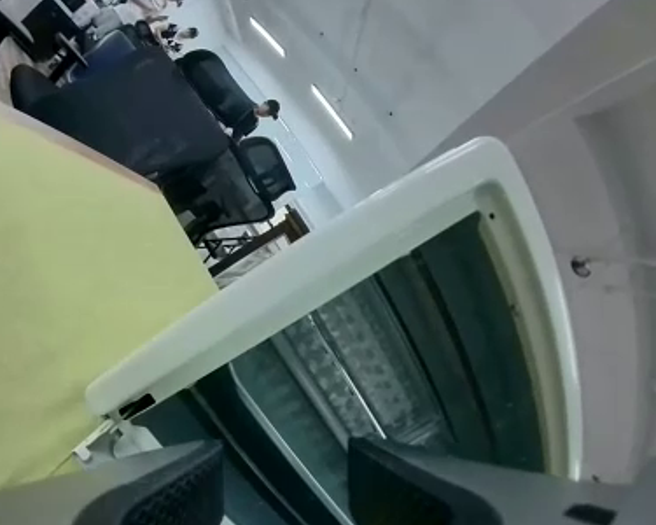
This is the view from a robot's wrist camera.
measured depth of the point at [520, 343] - 14 cm.
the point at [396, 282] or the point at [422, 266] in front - The point at [422, 266].
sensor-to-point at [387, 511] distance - 6 cm.
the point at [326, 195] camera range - 536 cm.
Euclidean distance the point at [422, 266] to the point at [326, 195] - 536 cm.
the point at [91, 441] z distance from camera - 7 cm.
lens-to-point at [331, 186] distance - 537 cm.
